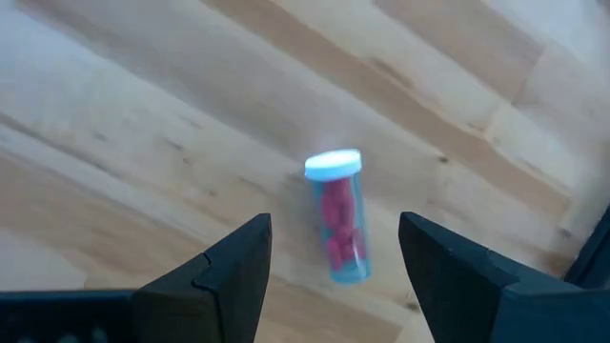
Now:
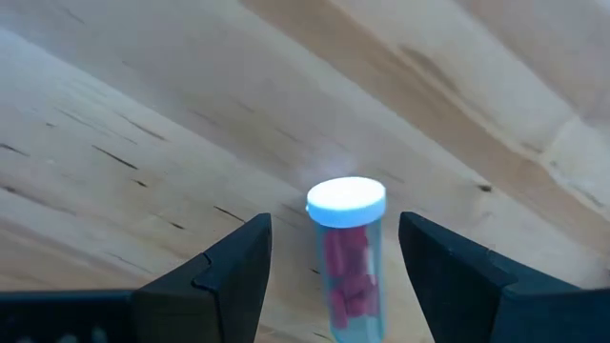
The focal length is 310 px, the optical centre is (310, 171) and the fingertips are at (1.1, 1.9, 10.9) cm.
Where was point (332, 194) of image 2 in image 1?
[322, 160]
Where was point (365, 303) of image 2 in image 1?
[354, 245]
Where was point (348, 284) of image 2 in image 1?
[340, 231]
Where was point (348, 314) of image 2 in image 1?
[342, 258]
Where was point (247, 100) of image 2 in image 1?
[257, 97]
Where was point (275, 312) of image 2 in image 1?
[286, 262]
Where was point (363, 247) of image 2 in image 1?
[349, 200]
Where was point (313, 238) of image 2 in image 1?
[311, 200]
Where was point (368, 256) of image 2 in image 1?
[354, 208]
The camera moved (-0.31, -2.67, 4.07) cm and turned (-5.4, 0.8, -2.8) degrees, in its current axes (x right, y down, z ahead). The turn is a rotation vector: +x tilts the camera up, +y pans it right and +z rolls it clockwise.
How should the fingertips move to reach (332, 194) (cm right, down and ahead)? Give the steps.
Match in image 1: (322, 160)
Lens distortion: small
With the camera's turn undone = (322, 160) rotated by (5.4, -0.8, 2.8) degrees = (319, 131)
Parallax in y = 131 - 194 = -63 px
Pixels from centre = 131 - 171 = -40 px
Depth = (focal length * move down - pixels from centre * move ahead) / parallax = (310 * (-2.67) - (-40) * 4.07) / (-63) = (-827.7 - (-162.8)) / (-63) = -664.9 / (-63) = 10.6 cm
Right of the camera = (x - centre x) * depth / focal length = (332 - 310) * 10.6 / 310 = 0.8 cm
Down from the camera = (y - centre y) * depth / focal length = (194 - 171) * 10.6 / 310 = 0.8 cm
Offset = (right, down, depth) - fingertips = (0.8, 0.8, 10.6) - (1.1, 1.9, 10.9) = (-0.3, -1.1, -0.3) cm
Would the fingertips close on that exact spot? maybe
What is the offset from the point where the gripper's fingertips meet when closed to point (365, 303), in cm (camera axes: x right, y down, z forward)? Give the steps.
Match in image 1: (354, 245)
Lens distortion: small
With the camera's turn undone = (354, 245) rotated by (5.4, -0.8, 2.8) degrees = (346, 217)
Parallax in y = 217 - 303 = -86 px
Pixels from centre = 217 - 171 = 46 px
Depth = (focal length * move down - pixels from centre * move ahead) / parallax = (310 * (-2.67) - 46 * 4.07) / (-86) = (-827.7 - 187.22) / (-86) = -1014.92 / (-86) = 11.8 cm
Right of the camera = (x - centre x) * depth / focal length = (365 - 310) * 11.8 / 310 = 2.1 cm
Down from the camera = (y - centre y) * depth / focal length = (303 - 171) * 11.8 / 310 = 5.0 cm
Offset = (right, down, depth) - fingertips = (2.1, 5.0, 11.8) - (1.1, 1.9, 10.9) = (1.0, 3.1, 0.9) cm
Would the fingertips close on that exact spot? no
